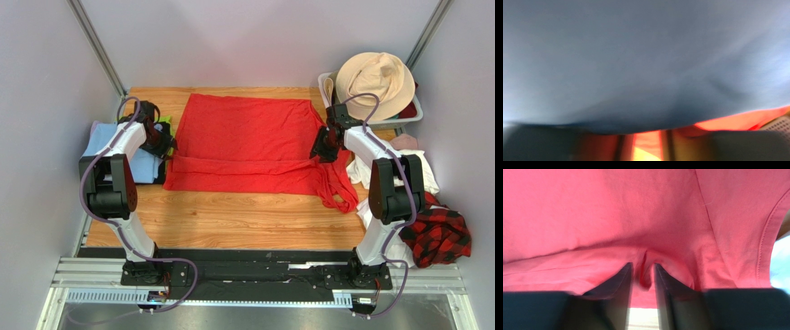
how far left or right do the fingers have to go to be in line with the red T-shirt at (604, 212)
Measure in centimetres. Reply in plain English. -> About 5.2 centimetres to the left, I think.
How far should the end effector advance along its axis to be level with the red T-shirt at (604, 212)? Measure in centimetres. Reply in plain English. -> Around 7.2 centimetres to go.
